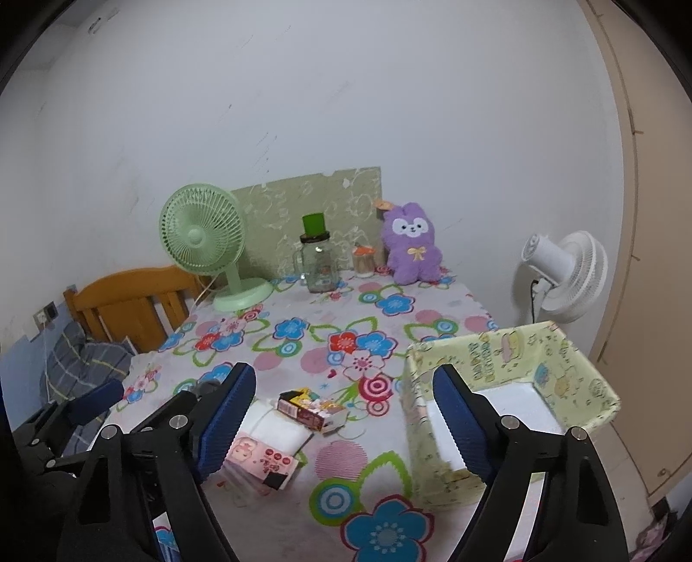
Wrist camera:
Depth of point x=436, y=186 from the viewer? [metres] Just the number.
0.662

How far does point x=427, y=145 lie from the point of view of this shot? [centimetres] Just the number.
61.3

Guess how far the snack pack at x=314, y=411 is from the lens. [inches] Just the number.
10.8

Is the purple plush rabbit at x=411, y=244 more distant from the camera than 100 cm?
no

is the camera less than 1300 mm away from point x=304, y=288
yes

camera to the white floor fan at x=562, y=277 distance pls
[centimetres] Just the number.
56.2

